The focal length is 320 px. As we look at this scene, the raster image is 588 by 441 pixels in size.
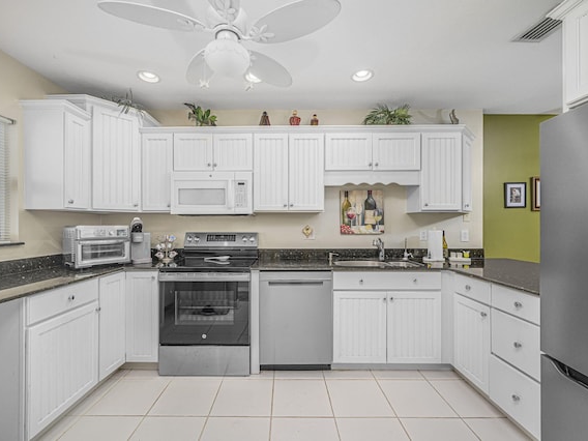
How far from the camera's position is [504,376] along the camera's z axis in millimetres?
2045

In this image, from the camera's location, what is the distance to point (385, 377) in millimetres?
2665

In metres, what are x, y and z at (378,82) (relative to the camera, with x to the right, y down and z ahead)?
(0.72, -1.18, 2.77)

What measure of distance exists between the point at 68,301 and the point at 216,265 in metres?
1.08

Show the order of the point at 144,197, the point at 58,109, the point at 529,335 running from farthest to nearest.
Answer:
the point at 144,197, the point at 58,109, the point at 529,335

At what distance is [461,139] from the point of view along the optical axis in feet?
10.1

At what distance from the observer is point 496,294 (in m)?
2.15

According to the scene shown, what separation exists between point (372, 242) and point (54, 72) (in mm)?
3204

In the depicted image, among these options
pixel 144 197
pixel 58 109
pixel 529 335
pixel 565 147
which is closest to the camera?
pixel 565 147

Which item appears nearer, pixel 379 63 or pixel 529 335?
pixel 529 335

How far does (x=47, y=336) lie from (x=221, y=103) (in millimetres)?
2406

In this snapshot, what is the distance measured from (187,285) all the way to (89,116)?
1650 millimetres

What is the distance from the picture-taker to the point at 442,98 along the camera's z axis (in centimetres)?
315

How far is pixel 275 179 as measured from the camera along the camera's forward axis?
3045 millimetres

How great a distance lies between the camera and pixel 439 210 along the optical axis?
3.09 meters

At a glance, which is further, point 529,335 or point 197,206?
point 197,206

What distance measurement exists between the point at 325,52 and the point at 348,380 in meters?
2.52

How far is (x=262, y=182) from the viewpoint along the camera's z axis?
3.04 meters

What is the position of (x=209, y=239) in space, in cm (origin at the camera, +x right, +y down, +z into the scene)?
(-87, 20, 326)

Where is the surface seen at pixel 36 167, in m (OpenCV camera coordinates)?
(-1.98, -0.41, 2.40)

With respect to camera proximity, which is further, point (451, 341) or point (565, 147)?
point (451, 341)

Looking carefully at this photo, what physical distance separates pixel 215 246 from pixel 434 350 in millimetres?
2202

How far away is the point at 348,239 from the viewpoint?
3.37m
